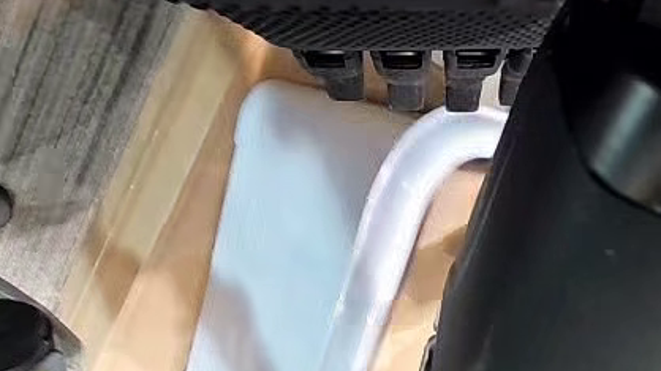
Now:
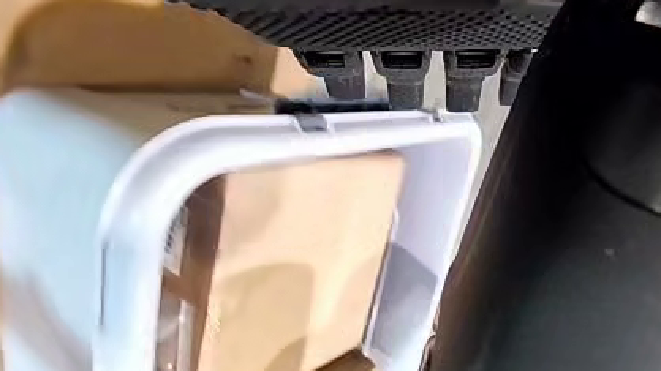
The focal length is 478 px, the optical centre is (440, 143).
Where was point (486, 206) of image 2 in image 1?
on the gripper
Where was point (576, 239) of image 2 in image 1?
on the gripper
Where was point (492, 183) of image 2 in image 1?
on the gripper
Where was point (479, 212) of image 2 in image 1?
on the gripper
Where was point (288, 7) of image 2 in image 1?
on the gripper
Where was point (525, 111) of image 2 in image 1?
on the gripper
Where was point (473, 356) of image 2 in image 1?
on the gripper
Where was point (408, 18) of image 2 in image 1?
on the gripper
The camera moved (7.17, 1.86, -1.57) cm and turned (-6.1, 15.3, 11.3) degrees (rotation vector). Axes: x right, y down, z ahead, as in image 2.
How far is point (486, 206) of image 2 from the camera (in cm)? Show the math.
Same point in image 1: it moves with the camera, so can't triangulate
Estimated depth ≈ 7.6 cm
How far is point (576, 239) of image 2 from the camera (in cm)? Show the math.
Same point in image 1: it moves with the camera, so can't triangulate
Estimated depth ≈ 6.2 cm
